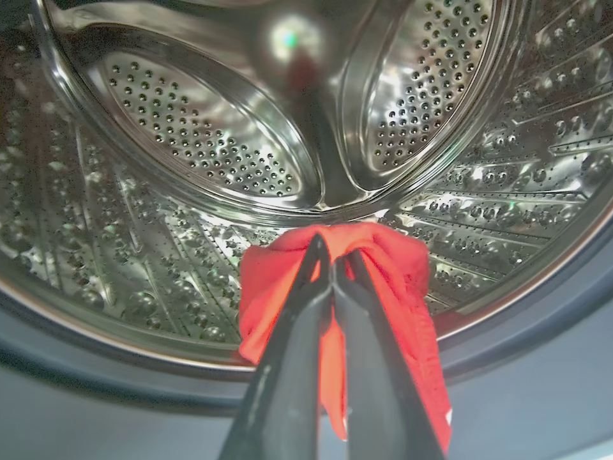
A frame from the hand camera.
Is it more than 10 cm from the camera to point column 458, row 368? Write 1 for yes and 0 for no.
1

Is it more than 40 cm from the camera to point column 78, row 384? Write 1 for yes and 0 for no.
0

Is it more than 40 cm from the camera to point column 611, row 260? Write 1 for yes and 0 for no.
0

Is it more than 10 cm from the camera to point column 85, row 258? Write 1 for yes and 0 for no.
1

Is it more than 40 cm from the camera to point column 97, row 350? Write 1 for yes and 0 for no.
0

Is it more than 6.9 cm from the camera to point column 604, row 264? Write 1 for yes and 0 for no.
1

